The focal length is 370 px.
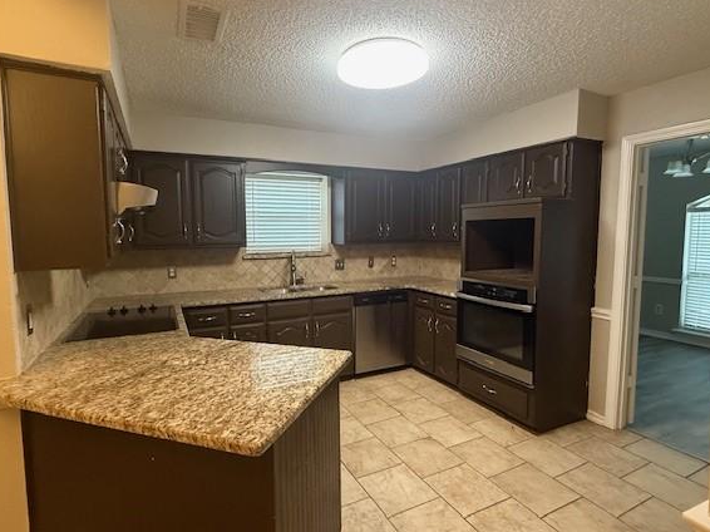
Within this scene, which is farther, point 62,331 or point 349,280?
point 349,280

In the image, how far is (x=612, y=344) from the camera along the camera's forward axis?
117 inches

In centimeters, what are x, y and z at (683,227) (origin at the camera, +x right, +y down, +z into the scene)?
(448, -53, 522)

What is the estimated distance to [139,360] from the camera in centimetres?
166

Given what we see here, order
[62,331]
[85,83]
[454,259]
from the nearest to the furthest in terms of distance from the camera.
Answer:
[85,83] < [62,331] < [454,259]

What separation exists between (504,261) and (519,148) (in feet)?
3.30

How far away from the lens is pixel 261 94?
2.86 m

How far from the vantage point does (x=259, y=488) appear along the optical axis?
1.14 meters

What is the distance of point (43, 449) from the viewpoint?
1.35 meters

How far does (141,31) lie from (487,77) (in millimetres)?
2143

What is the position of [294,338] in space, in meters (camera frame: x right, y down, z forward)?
(-0.58, 0.68, 3.55)

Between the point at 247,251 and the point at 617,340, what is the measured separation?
339 cm

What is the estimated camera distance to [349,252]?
4.47 metres

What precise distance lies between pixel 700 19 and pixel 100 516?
338 cm

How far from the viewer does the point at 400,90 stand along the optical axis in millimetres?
2848

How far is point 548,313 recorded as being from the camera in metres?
2.85

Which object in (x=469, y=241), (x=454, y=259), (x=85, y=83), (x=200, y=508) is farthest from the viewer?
(x=454, y=259)

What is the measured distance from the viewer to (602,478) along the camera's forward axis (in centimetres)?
237

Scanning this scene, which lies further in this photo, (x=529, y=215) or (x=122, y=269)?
(x=122, y=269)

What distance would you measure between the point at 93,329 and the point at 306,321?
1710mm

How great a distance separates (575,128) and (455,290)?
1661 mm

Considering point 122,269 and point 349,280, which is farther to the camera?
point 349,280

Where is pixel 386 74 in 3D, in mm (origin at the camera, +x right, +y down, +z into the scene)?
(183, -1112, 2162)
